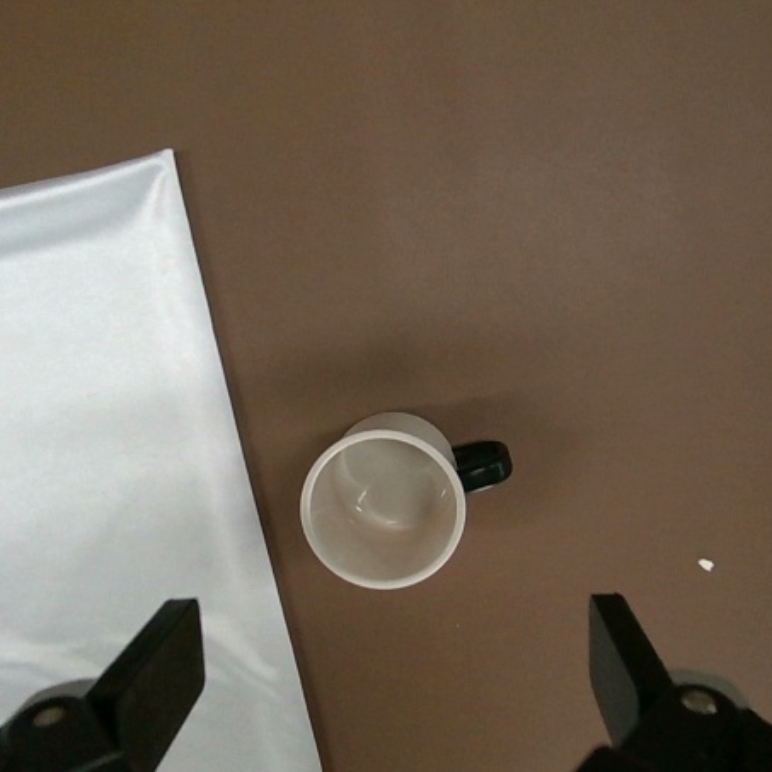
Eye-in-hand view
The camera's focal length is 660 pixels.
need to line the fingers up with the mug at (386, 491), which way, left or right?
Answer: Left.
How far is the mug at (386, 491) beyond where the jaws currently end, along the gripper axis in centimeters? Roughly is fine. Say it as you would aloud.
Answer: Thirty centimetres.
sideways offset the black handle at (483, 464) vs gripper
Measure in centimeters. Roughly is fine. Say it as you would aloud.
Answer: Right by four centimetres.
